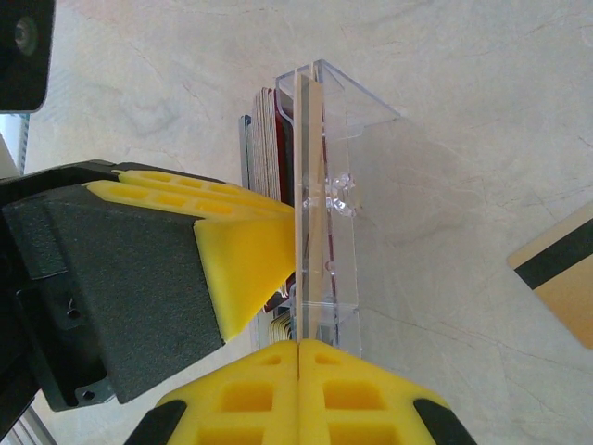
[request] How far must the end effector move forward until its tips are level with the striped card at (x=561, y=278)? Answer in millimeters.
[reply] ~79 millimeters
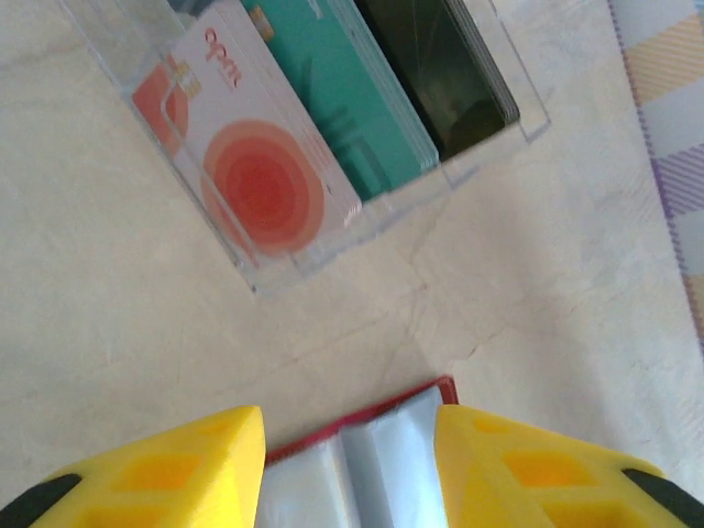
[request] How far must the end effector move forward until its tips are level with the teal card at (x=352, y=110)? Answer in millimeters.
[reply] ~93 millimeters
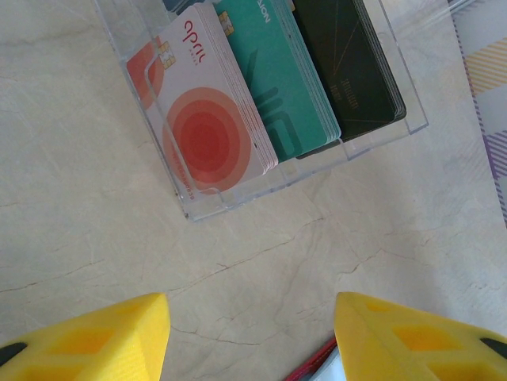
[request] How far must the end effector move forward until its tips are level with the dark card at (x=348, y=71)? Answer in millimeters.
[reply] ~92 millimeters
